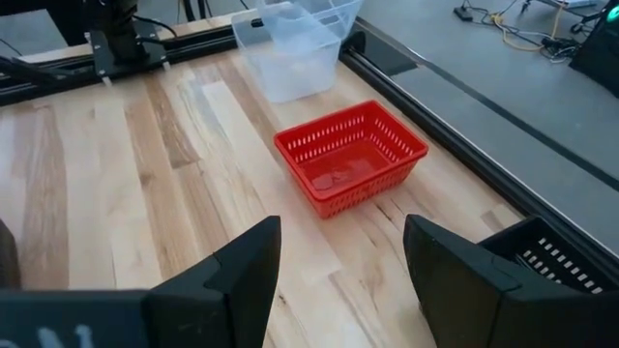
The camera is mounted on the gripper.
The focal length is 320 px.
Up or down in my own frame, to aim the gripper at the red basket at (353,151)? down
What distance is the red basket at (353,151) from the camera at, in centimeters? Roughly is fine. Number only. 45
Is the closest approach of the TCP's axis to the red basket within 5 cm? nope
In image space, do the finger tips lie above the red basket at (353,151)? nope
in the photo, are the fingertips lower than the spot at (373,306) nope
